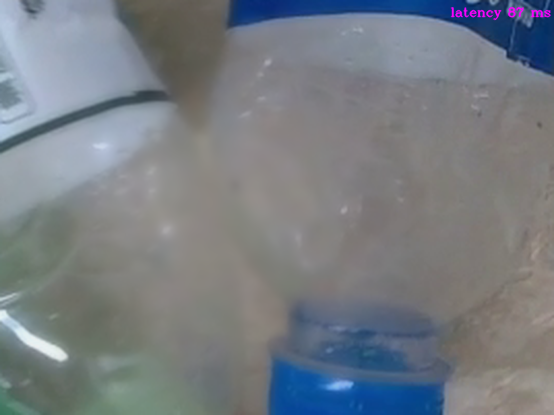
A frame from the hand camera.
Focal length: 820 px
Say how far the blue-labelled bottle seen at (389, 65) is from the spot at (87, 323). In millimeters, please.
About 70 mm
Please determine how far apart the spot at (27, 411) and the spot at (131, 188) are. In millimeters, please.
About 45 mm
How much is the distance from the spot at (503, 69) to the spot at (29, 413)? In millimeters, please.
About 100 mm
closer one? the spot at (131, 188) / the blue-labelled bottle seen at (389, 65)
The blue-labelled bottle seen at (389, 65)
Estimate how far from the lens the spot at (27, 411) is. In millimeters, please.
About 145 mm
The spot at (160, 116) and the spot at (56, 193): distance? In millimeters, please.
About 24 mm
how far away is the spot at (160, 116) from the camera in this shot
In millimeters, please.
About 147 mm
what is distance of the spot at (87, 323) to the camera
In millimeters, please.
About 145 mm
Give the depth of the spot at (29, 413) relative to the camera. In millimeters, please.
About 145 mm
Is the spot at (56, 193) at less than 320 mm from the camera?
Yes
